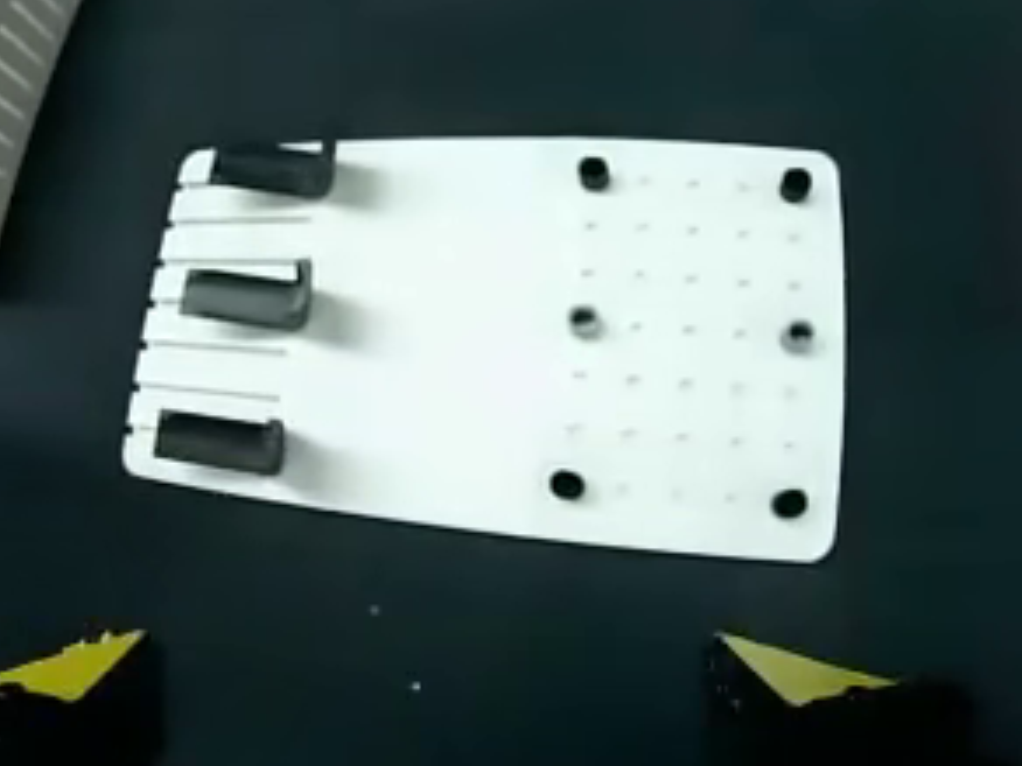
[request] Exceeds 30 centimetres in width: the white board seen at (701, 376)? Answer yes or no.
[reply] no
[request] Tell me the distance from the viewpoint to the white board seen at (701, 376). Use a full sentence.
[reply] The distance between the lens and the white board seen at (701, 376) is 25.6 centimetres.
